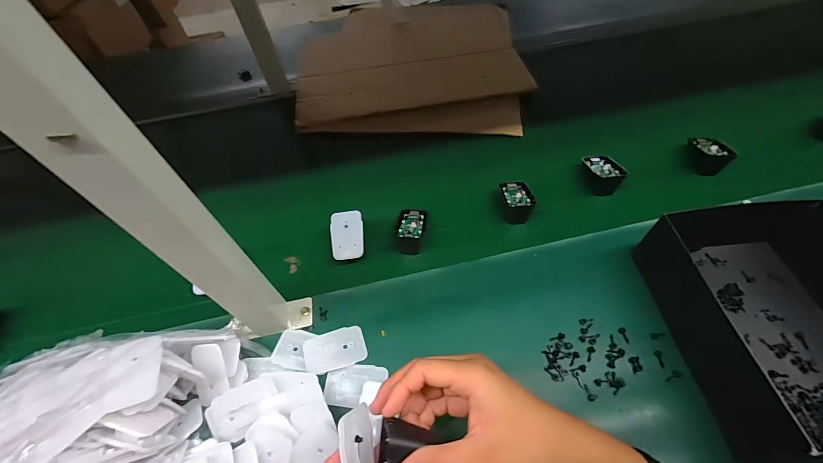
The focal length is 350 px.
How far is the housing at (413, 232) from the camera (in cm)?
49.8
